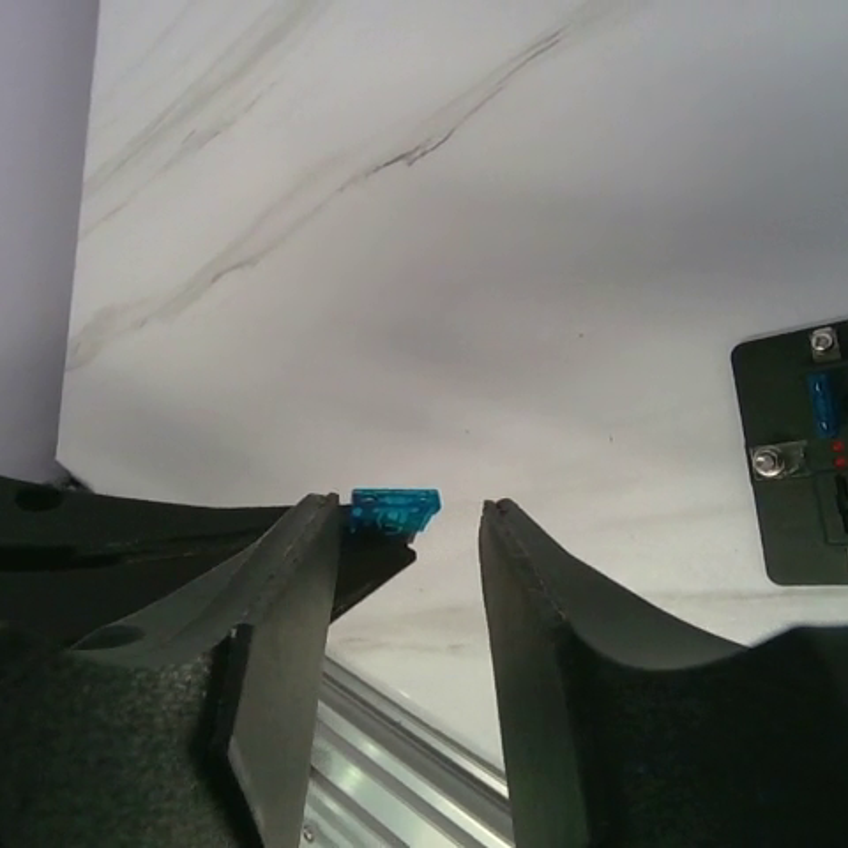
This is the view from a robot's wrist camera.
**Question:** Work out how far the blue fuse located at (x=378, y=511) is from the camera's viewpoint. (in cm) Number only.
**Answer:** 14.7

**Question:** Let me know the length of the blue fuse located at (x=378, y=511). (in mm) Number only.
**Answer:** 18

